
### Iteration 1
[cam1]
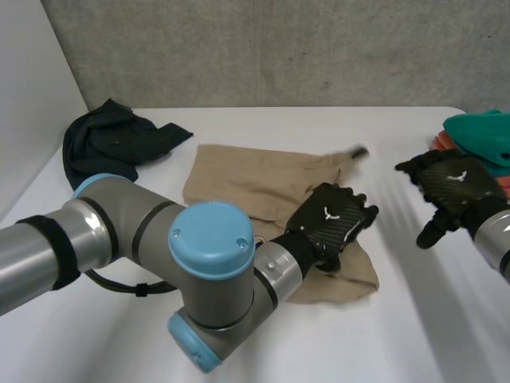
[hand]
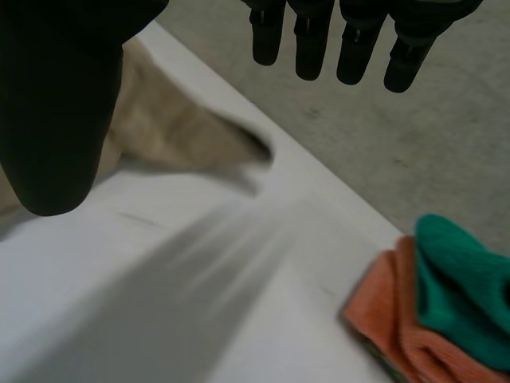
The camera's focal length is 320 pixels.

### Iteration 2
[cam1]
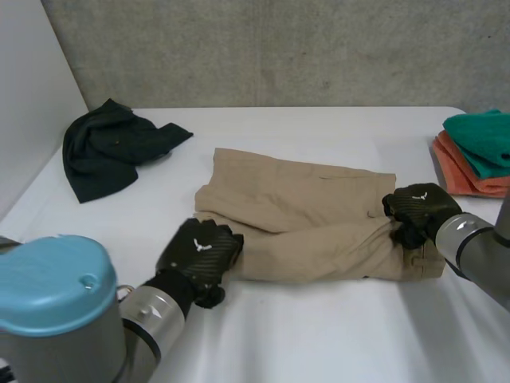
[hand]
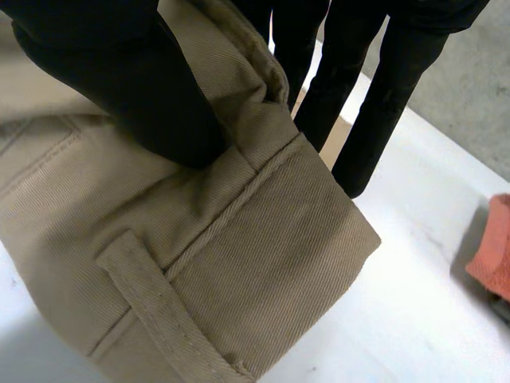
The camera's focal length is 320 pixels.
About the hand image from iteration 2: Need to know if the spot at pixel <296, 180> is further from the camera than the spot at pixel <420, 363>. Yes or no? No
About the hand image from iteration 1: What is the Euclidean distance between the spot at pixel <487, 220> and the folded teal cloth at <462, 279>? The direct distance between the spot at pixel <487, 220> and the folded teal cloth at <462, 279> works out to 45.3 centimetres.
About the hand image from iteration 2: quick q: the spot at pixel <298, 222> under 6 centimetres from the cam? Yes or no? No
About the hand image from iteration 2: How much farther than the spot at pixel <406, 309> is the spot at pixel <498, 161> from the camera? How much farther the spot at pixel <498, 161> is than the spot at pixel <406, 309> from the camera: 35.1 centimetres.
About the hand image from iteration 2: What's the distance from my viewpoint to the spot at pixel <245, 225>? From the lens, the spot at pixel <245, 225> is about 9.3 centimetres away.
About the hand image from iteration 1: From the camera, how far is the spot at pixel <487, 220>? Looking through the camera, the spot at pixel <487, 220> is about 60.9 centimetres away.
